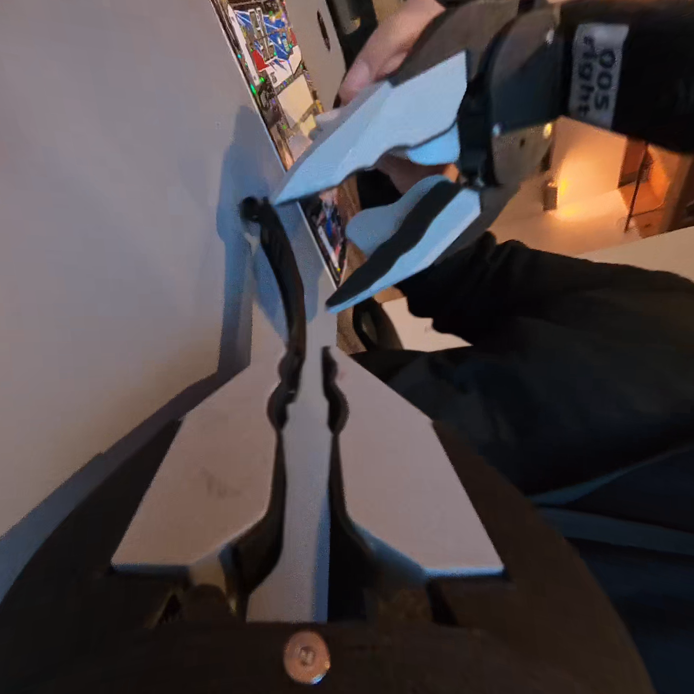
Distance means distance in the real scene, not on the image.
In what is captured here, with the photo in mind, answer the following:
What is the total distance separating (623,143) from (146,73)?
6.812 meters

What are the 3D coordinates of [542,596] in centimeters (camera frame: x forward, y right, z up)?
(6.0, 3.0, -3.9)

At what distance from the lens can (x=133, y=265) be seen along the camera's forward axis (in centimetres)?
12.1

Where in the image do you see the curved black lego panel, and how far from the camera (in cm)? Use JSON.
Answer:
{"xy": [287, 272], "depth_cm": 16.1}

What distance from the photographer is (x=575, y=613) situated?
0.058 meters

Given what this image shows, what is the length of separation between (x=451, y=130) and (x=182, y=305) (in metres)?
0.162

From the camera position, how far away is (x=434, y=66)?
177mm

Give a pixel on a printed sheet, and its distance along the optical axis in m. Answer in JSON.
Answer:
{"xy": [272, 50], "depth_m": 0.290}

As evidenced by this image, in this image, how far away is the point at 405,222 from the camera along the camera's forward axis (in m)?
0.220

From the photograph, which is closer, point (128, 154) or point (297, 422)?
point (128, 154)

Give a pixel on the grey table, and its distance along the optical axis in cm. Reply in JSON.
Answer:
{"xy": [46, 221], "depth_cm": 9.7}

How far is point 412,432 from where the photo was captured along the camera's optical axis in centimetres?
9.3

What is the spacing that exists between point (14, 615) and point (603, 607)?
88 mm

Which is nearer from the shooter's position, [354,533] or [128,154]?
[354,533]

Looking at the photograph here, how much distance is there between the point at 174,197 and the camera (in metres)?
0.149

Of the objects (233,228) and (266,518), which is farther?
(233,228)

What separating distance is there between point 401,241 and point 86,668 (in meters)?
0.206

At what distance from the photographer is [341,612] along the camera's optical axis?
0.224m

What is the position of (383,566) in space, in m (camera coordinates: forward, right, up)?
(0.064, 0.006, -0.038)

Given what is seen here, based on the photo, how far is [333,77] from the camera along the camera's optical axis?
1.517 ft
